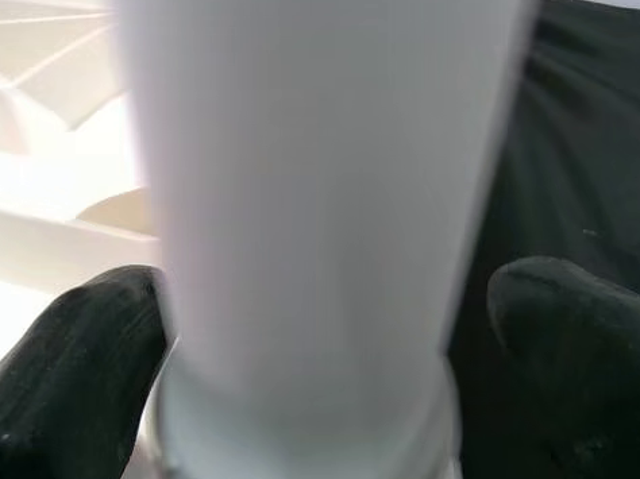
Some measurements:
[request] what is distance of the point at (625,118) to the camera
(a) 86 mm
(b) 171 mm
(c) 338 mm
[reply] c
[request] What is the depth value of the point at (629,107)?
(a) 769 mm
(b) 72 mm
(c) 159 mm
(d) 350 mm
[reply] d
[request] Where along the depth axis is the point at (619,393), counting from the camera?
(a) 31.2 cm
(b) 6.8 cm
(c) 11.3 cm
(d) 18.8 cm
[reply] b
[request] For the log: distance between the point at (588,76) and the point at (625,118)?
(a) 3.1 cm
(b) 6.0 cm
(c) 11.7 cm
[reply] b
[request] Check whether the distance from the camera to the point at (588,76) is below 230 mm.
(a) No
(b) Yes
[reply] a
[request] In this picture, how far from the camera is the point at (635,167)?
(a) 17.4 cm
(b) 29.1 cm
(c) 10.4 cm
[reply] b
